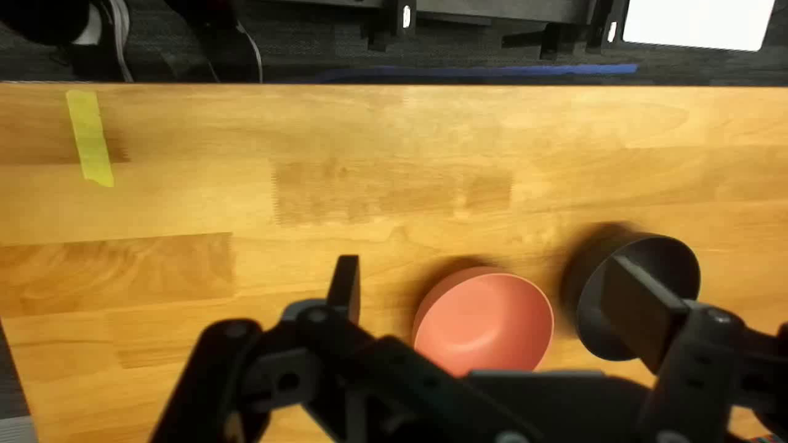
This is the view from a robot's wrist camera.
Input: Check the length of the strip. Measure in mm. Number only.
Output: 87
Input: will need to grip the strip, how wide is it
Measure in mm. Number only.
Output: 26
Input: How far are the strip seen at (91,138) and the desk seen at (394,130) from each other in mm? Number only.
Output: 289
